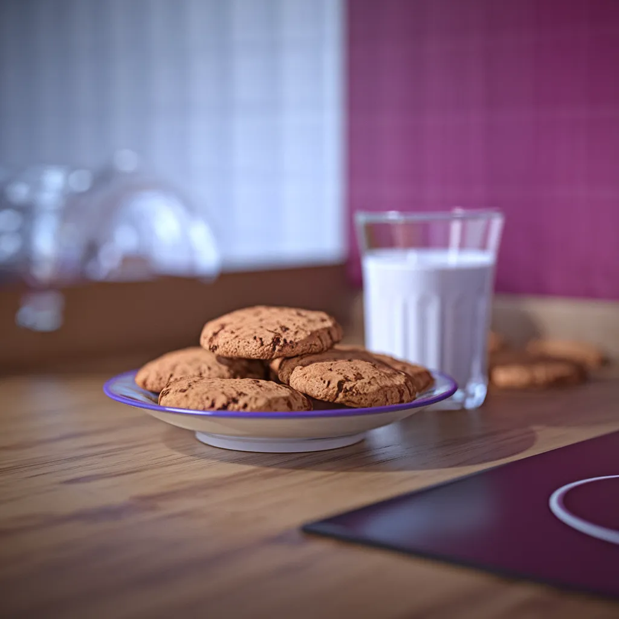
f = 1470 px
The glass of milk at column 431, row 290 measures 81 mm across.
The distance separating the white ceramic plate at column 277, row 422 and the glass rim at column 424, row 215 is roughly 231 mm.
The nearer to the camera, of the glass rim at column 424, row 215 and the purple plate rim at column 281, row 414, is the purple plate rim.
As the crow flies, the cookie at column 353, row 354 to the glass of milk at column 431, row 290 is 125 mm.
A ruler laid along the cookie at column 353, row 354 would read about 83 mm.
